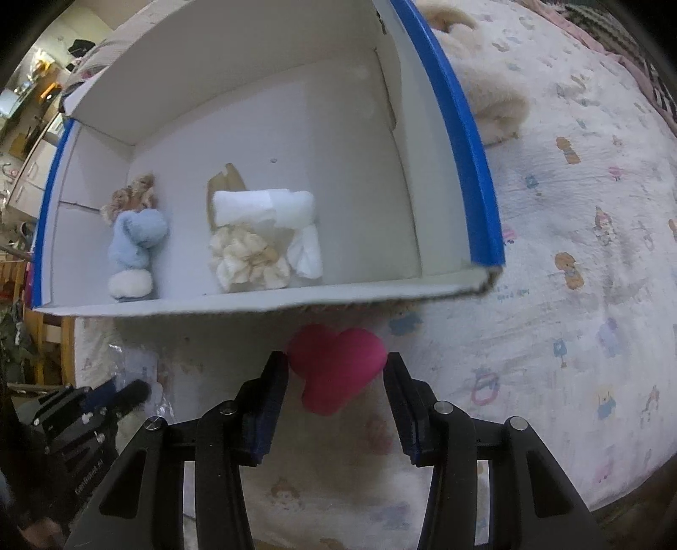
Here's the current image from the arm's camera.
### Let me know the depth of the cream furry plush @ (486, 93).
Approximately 11.7 centimeters

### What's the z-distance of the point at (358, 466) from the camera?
Approximately 13.8 centimeters

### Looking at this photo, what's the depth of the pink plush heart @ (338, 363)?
Approximately 10.2 centimeters

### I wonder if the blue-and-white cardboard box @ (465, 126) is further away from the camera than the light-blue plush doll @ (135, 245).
No

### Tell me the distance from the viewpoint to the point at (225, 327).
Approximately 18.1 centimeters

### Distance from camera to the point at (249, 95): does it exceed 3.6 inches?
Yes

